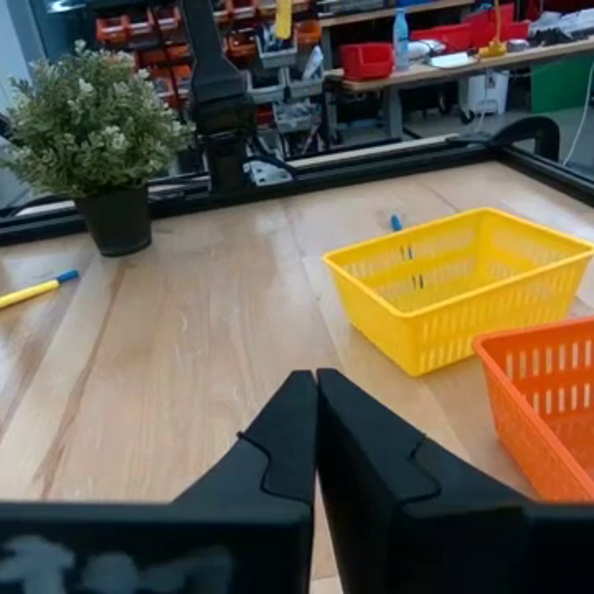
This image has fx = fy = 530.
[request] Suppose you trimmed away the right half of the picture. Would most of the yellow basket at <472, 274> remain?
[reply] no
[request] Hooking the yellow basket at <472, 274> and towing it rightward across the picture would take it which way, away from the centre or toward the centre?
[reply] away from the centre
